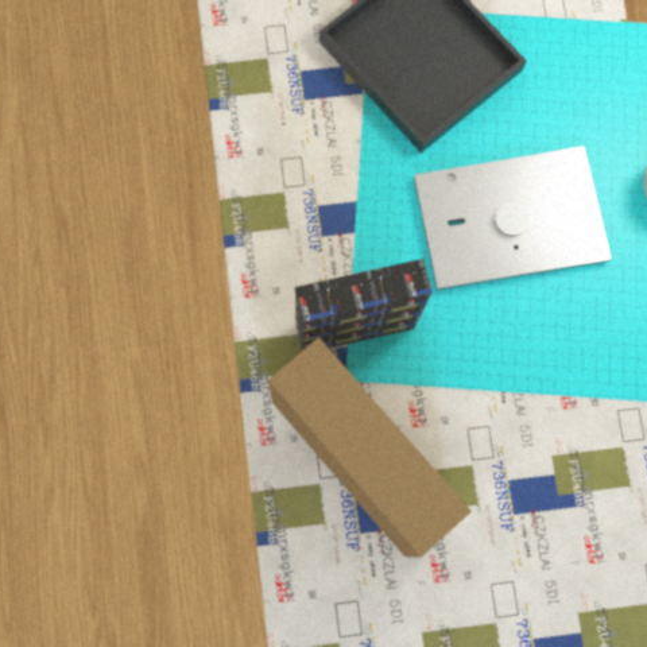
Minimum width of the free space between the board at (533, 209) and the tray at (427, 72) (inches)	1.1
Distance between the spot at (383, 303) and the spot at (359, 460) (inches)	5.9
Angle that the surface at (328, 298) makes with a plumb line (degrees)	90
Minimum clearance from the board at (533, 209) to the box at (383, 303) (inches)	1.4
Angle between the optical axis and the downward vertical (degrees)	12
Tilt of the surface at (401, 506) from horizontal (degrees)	0
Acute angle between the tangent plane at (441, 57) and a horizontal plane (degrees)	0
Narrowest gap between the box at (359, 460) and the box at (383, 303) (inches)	0.6
